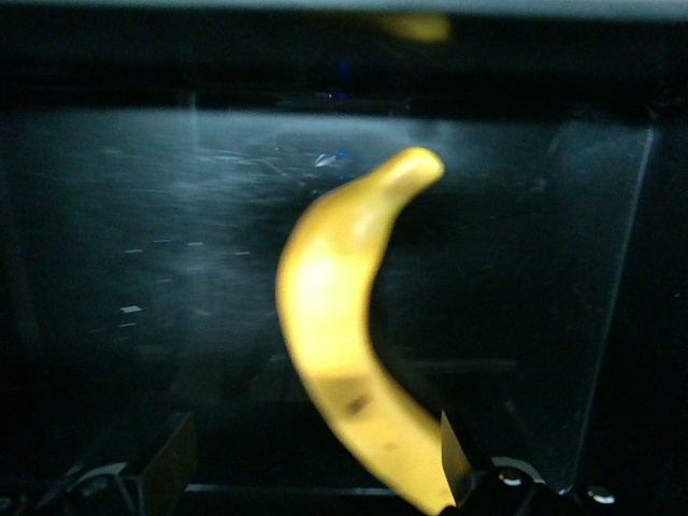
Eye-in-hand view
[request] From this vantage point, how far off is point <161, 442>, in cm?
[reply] 12.6 cm
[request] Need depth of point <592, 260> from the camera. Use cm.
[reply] 20.1 cm
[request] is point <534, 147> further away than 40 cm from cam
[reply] nope
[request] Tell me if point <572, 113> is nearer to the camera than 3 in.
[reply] nope
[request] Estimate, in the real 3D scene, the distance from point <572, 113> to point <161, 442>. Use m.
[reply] 0.204 m
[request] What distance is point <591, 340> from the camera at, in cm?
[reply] 21.3 cm
